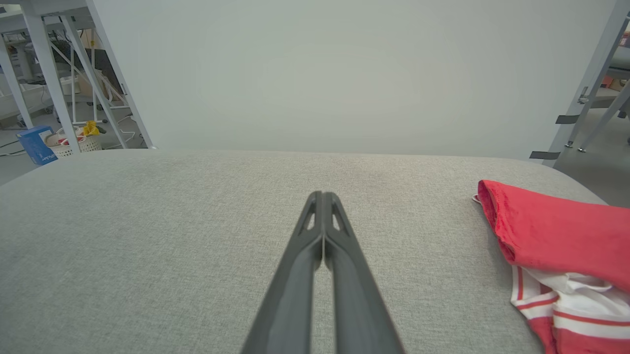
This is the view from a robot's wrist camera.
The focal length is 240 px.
The direct distance between the garment seen at (556, 235) and pixel (504, 236) works out to 4.7 centimetres.
The direct distance between pixel (186, 223) and pixel (386, 221) works out to 24.2 centimetres.
The direct distance between pixel (223, 165) and pixel (312, 62) works out to 33.2 centimetres.
The direct distance between pixel (403, 92) and pixel (128, 270) works out to 59.5 centimetres.
Comparing pixel (386, 221) and pixel (312, 62), the smaller distance from the camera belongs to pixel (386, 221).
The camera sees the garment seen at (556, 235) at a depth of 21.6 centimetres.
